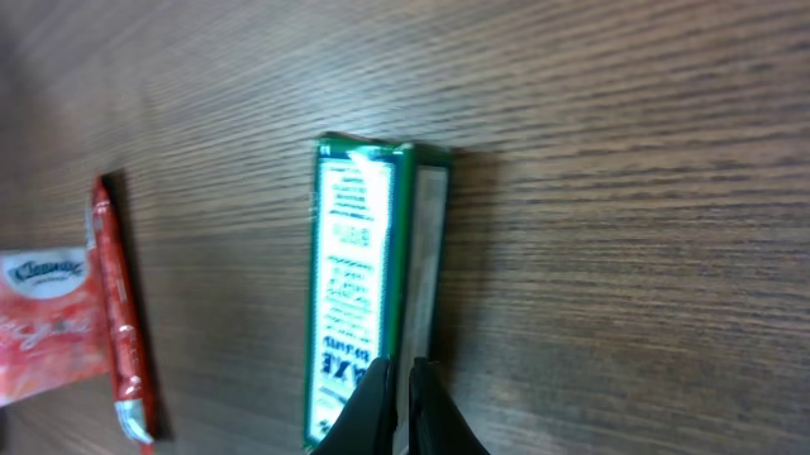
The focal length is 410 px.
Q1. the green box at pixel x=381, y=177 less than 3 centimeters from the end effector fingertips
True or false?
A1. false

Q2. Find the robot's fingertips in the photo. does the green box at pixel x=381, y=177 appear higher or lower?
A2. higher

